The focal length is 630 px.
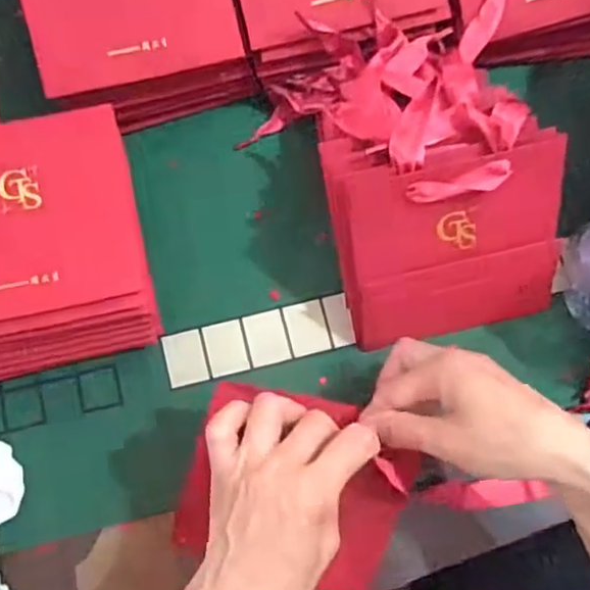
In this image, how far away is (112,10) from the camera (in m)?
0.440

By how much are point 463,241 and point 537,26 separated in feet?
0.611

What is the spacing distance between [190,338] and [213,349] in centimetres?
1.9

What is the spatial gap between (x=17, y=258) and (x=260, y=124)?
0.219 m

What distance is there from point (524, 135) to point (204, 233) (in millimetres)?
238

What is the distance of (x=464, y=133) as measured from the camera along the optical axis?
0.414 m

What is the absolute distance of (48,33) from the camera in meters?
0.427

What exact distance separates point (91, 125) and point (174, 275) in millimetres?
121

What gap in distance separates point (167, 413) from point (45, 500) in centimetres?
10.6

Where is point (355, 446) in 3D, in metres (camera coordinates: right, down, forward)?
(0.032, 0.081, 0.337)

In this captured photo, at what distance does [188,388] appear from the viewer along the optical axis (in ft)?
1.523

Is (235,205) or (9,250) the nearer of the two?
(9,250)

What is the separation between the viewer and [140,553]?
17.17 inches

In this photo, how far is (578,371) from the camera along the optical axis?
471 mm

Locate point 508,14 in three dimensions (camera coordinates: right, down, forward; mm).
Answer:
(157, -206, 477)

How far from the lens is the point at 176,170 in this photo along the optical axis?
0.508 m

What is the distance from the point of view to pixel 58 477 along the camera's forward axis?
1.483 feet

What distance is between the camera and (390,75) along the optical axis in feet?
1.439

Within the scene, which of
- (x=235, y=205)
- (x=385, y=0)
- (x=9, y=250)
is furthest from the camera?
(x=235, y=205)

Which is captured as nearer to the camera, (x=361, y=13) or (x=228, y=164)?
(x=361, y=13)

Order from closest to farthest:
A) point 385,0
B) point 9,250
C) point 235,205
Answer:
point 9,250 < point 385,0 < point 235,205

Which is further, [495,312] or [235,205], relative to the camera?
[235,205]

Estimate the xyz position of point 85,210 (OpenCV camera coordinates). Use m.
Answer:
(-0.140, -0.056, 0.419)
